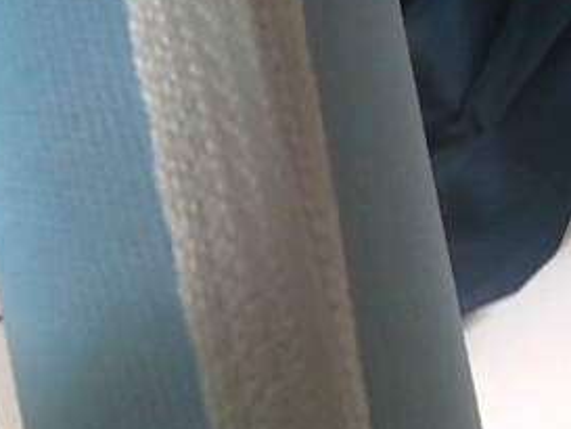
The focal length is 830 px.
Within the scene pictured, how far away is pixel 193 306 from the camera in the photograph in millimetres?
47

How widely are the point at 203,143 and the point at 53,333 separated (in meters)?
0.015

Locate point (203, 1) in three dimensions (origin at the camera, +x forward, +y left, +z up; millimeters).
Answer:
(48, 5, 12)

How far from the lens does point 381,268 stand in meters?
0.052

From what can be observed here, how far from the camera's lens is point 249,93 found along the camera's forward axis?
0.048 m

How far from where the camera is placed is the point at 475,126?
0.243 m

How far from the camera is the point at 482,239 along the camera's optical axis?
0.805 ft

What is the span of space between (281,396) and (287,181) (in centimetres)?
1.2

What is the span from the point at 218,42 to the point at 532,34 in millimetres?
201

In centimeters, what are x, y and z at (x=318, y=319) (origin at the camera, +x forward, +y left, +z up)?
(4.8, -0.2, -0.6)

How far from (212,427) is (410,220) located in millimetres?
20

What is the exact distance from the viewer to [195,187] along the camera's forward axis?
4.7cm

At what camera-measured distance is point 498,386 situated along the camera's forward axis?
253mm

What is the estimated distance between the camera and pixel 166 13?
0.156 feet

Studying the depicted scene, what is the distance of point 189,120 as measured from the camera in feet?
0.156

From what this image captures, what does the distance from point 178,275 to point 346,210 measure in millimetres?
11

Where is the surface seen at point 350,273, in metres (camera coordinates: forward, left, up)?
(0.051, -0.004, -0.004)
